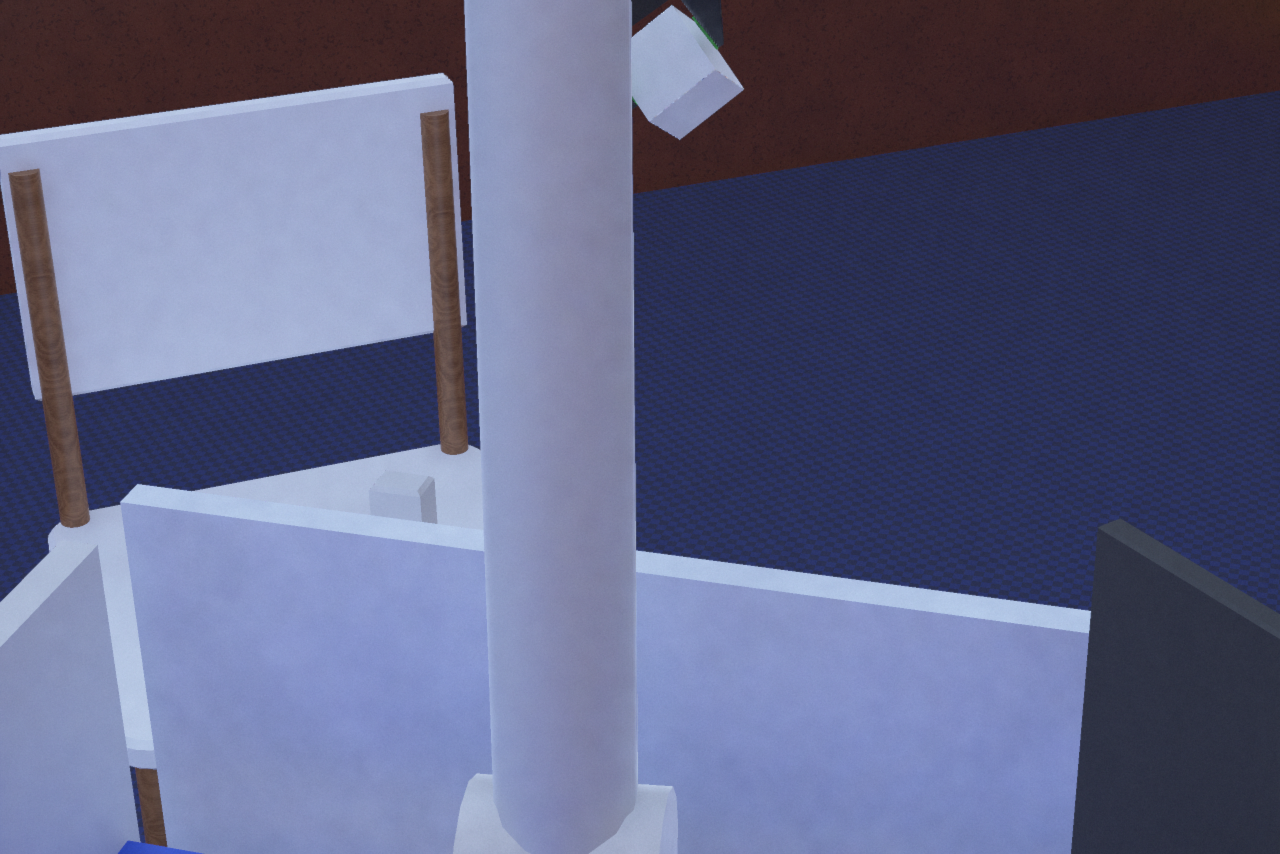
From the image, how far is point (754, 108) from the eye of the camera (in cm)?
422.6

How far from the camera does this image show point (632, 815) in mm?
1033

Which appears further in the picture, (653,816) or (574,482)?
(653,816)

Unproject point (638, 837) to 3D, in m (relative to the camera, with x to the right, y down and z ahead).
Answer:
(-0.001, 0.176, 1.026)

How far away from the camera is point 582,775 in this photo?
1.007 meters

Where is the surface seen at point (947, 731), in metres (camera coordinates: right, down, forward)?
(0.152, 0.150, 1.176)

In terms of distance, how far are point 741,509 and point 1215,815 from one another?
2.593 m

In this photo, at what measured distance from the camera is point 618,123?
0.911 metres

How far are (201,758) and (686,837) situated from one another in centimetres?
27.9

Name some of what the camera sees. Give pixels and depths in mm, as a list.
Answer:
- block [679, 74]: 1305 mm

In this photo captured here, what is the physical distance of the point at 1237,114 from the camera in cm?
450.9

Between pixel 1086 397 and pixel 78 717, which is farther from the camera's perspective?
pixel 1086 397

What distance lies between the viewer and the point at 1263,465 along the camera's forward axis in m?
3.296

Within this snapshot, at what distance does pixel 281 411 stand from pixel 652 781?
2323 mm

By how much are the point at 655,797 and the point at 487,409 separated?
202 millimetres

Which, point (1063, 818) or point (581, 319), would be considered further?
point (1063, 818)

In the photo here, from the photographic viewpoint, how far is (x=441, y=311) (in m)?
2.323

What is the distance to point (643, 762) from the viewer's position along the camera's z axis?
1.238 meters
